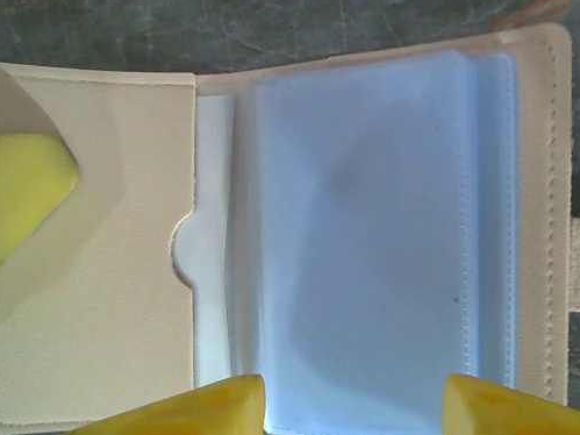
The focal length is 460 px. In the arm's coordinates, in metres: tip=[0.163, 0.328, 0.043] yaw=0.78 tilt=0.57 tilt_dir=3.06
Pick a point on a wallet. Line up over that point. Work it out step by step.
Wallet: pixel (93, 299)
Spot straight below the gripper: (384, 368)
Error right in the picture: about -0.085 m
Error up in the picture: about 0.012 m
Picture right, in the arm's axes = (cos(yaw), sin(yaw)) = (cos(0.78), sin(0.78)) = (0.711, 0.703)
Picture up, in the arm's axes = (-sin(yaw), cos(yaw)) = (-0.703, 0.711)
Move = error right * picture right + error up * picture up = -0.085 * (0.711, 0.703) + 0.012 * (-0.703, 0.711) = (-0.069, -0.051) m
New position = tip + move = (0.163, 0.328) + (-0.069, -0.051) = (0.094, 0.277) m
Length of the move = sqrt((-0.069)^2 + (-0.051)^2) = 0.086 m
Already lined up (within 0.02 m)? 0.086 >= 0.02, so no
